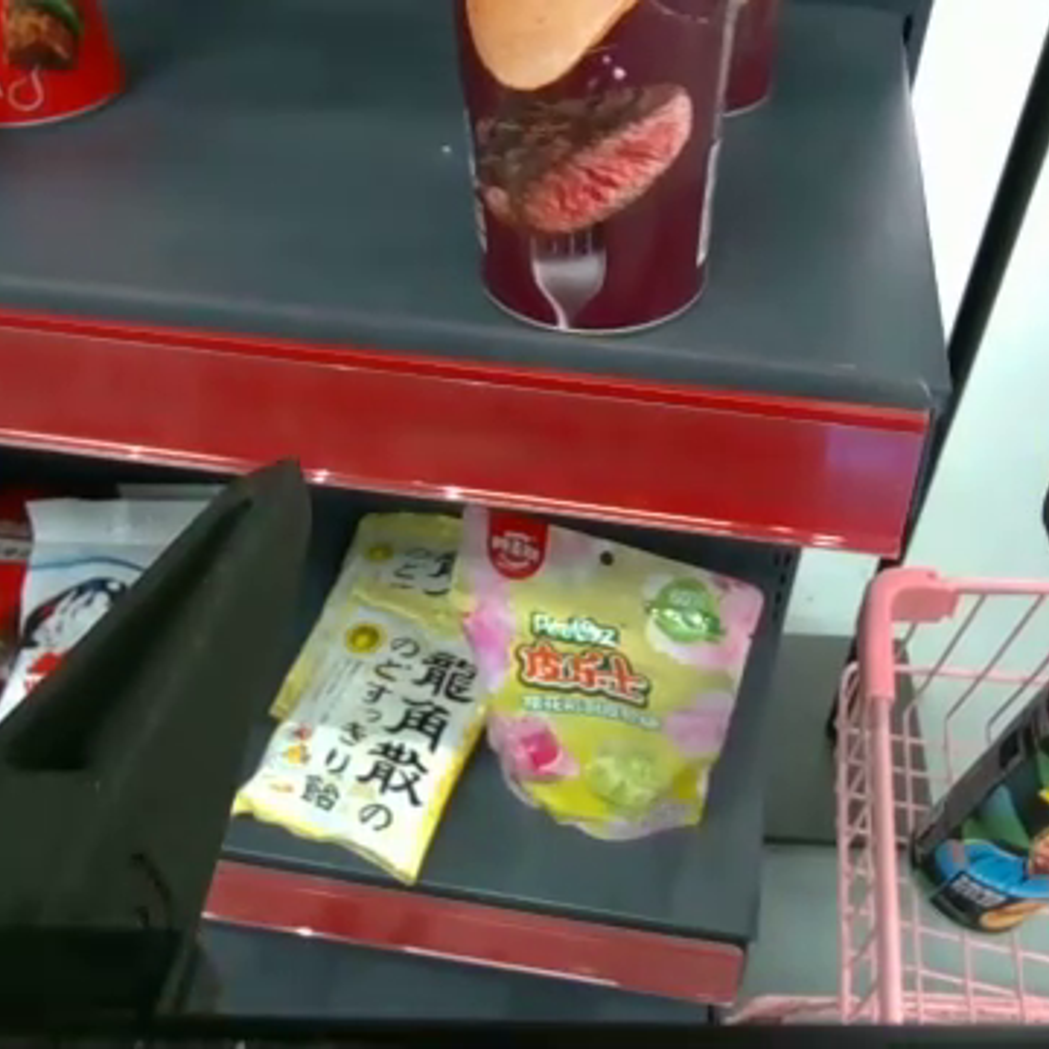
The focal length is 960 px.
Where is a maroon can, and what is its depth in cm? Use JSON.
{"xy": [592, 74], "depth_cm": 20.1}
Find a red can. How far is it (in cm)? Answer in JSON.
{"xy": [16, 56], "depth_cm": 32.9}
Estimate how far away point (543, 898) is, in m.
0.582
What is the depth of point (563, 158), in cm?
21.6
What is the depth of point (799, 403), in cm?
24.6
